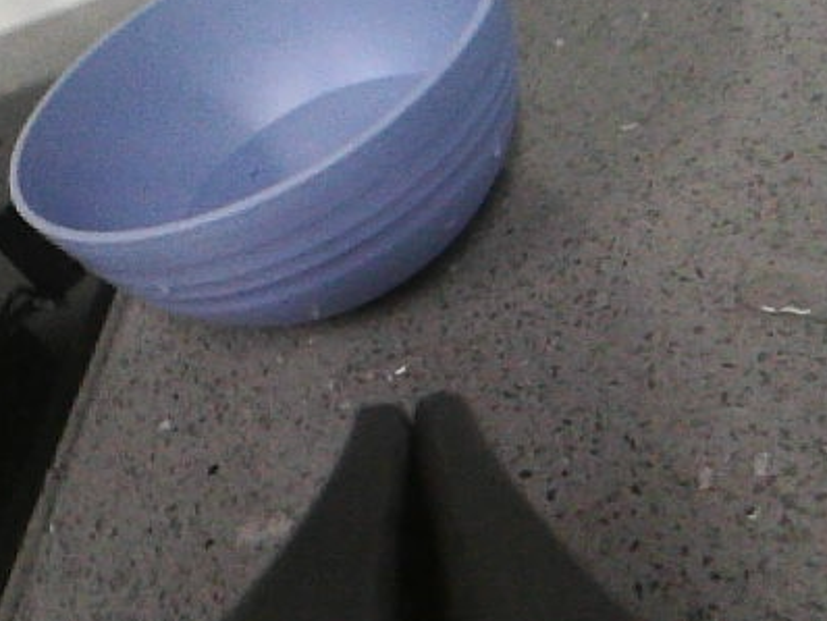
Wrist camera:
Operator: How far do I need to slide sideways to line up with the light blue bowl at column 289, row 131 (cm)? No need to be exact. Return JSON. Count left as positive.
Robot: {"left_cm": 4}
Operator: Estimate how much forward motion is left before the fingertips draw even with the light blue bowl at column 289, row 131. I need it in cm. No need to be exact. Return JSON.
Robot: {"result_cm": 24}
